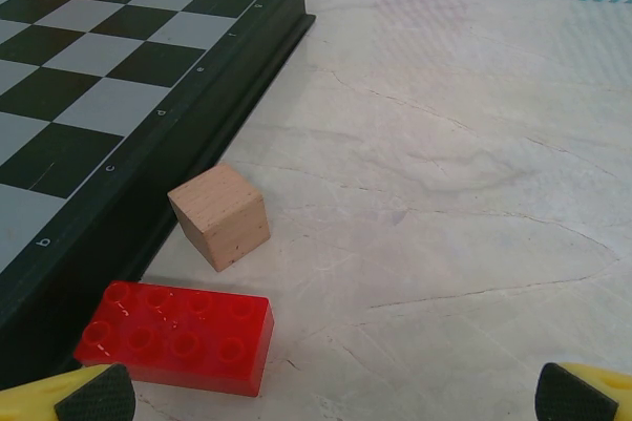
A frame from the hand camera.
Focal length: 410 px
Where in the image can you see a wooden cube? Format: JSON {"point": [218, 215]}
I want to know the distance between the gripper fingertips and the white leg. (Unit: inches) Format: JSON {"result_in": null}
would 1 inch of forward travel leave the gripper short of the red brick at 180,338
Format: JSON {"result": true}
